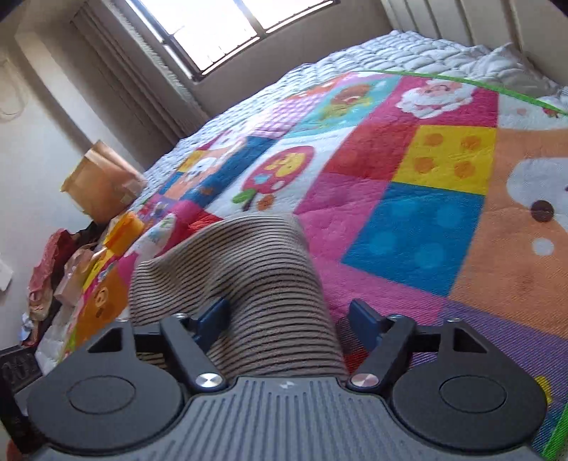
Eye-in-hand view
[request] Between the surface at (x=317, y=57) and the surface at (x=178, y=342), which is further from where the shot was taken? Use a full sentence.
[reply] Comparing the surface at (x=317, y=57) and the surface at (x=178, y=342), the more distant object is the surface at (x=317, y=57).
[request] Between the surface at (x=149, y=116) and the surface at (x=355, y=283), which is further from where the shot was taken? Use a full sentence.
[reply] Comparing the surface at (x=149, y=116) and the surface at (x=355, y=283), the more distant object is the surface at (x=149, y=116).
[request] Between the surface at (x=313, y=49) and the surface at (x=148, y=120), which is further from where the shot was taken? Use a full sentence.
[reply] Comparing the surface at (x=313, y=49) and the surface at (x=148, y=120), the more distant object is the surface at (x=148, y=120).
